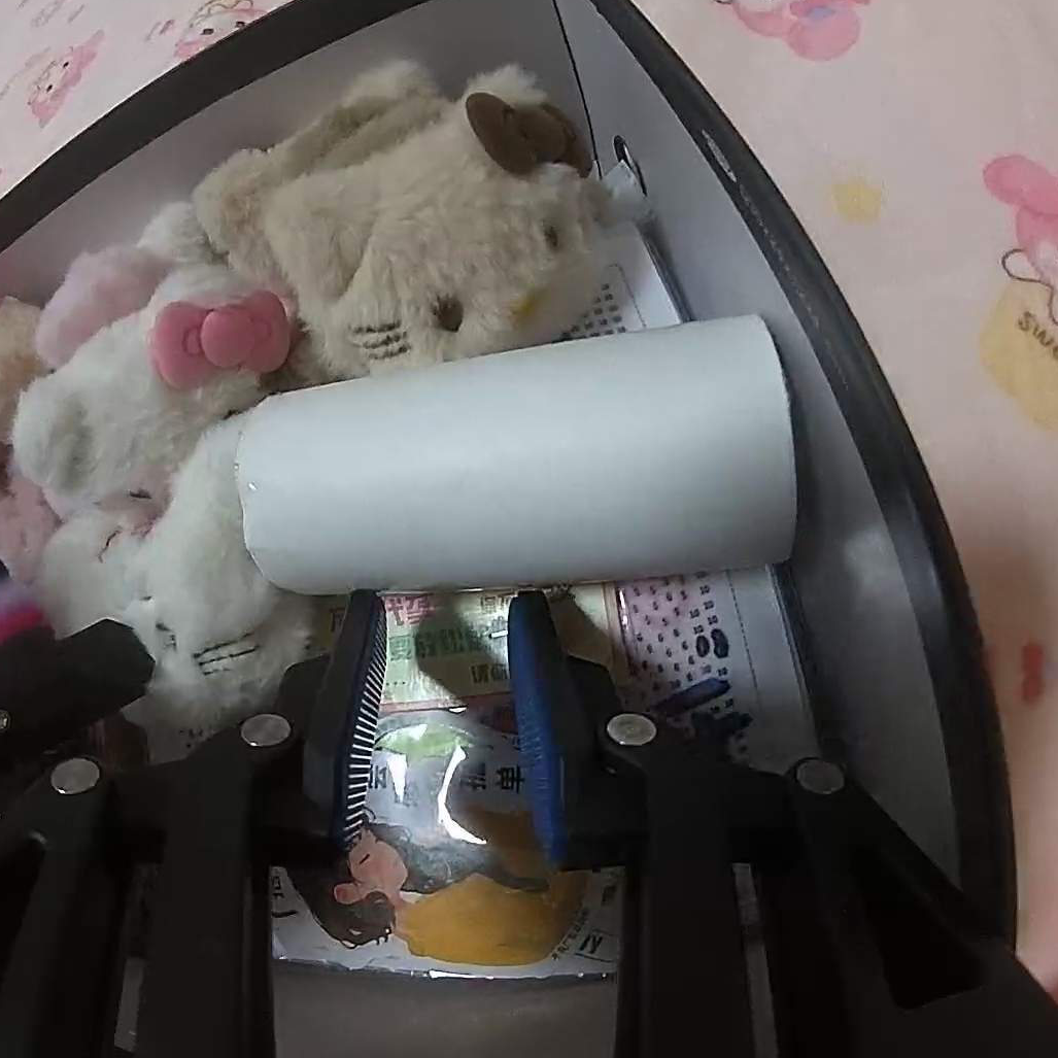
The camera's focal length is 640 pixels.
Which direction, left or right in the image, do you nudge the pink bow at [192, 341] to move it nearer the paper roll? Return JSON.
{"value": "right"}
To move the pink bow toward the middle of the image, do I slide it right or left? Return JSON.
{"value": "right"}
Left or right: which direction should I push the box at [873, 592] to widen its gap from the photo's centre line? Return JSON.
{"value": "right"}
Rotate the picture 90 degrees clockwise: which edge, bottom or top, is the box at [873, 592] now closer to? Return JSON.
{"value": "bottom"}
